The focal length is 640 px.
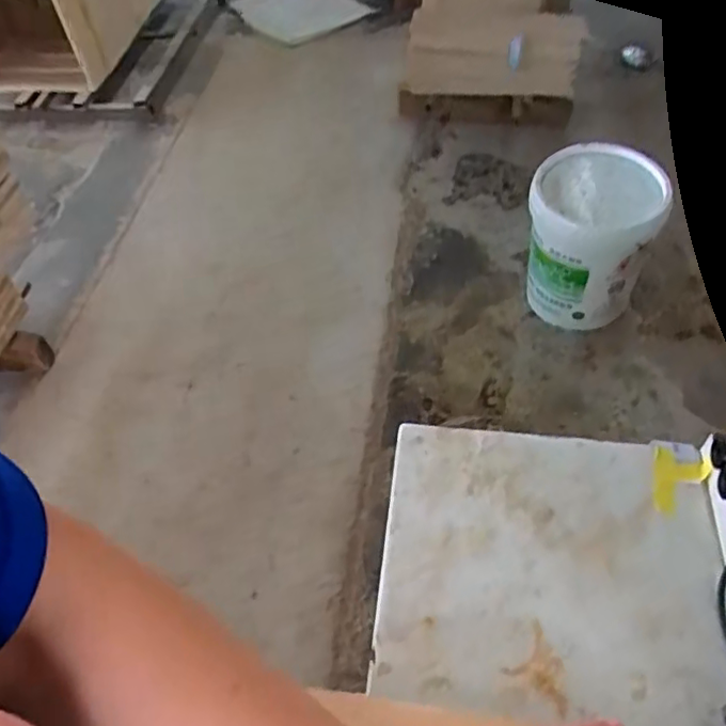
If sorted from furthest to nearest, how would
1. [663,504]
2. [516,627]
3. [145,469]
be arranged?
[145,469] > [663,504] > [516,627]

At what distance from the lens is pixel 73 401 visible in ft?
5.088

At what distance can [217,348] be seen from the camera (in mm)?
1690

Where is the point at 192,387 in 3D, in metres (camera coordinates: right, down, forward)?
(-0.428, 0.060, 1.604)

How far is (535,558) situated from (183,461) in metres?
1.149

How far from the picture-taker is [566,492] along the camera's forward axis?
0.500m

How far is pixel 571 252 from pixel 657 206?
204 mm

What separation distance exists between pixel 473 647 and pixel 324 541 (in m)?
0.909

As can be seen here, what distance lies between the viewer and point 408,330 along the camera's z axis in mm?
1689

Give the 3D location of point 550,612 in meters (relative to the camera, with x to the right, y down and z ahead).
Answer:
(0.132, 0.176, 0.450)

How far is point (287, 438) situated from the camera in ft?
4.893

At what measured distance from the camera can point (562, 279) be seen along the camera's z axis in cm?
157.3

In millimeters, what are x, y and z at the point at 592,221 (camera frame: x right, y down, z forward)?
(506, -313, 1409)

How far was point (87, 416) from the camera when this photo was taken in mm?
1523

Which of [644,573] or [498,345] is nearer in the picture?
[644,573]

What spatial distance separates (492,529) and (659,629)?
12.9 cm

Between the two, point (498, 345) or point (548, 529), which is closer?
point (548, 529)

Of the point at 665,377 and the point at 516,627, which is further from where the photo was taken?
the point at 665,377

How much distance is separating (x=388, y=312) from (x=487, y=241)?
18.41 inches

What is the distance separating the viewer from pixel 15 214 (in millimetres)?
1211

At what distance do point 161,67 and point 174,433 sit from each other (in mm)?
1772

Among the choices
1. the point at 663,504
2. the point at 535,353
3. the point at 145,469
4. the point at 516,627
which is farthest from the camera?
the point at 535,353

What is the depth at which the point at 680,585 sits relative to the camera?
1.496 ft
